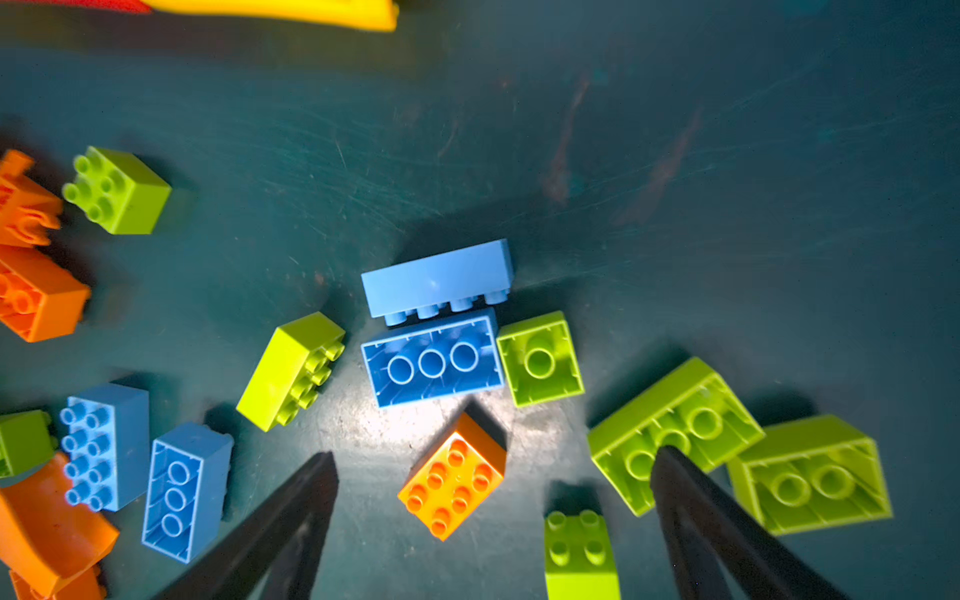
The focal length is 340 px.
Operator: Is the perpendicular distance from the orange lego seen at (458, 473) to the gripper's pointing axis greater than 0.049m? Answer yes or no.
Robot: Yes
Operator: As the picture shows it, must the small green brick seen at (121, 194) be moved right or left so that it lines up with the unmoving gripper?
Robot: Right
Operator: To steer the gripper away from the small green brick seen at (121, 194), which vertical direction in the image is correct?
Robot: Down
